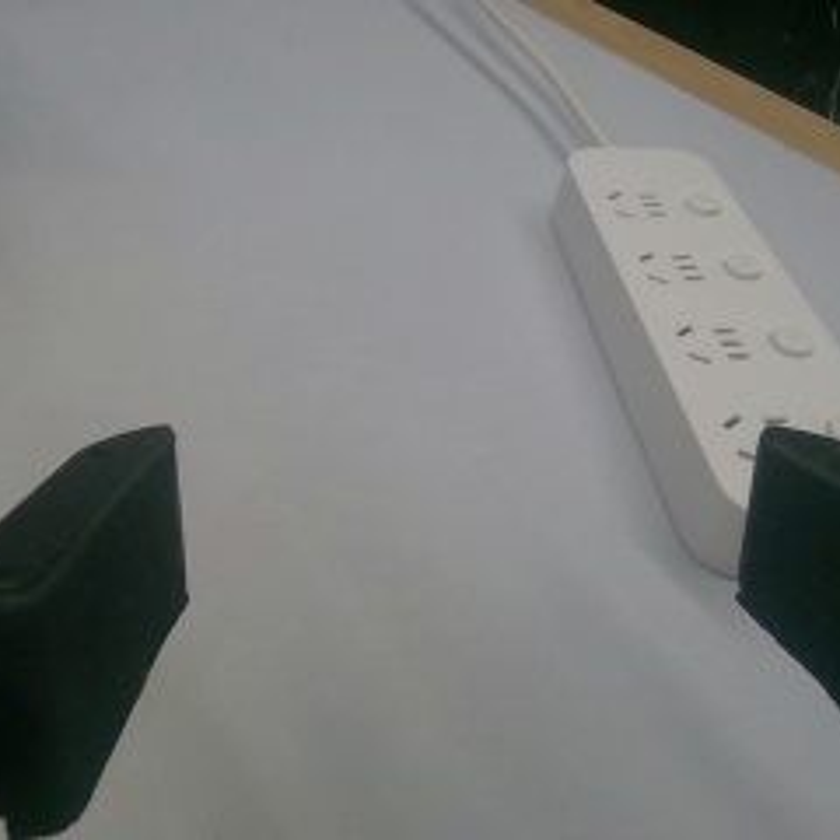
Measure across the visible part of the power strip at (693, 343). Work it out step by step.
Physical size ≈ 7.6 cm
Edge pixels: (617, 385), (795, 288)
Size in pixels = √((795 - 617)² + (385 - 288)²) = 203 px
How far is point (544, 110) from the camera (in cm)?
43.2
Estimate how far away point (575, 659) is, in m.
0.21
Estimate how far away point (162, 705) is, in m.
0.20
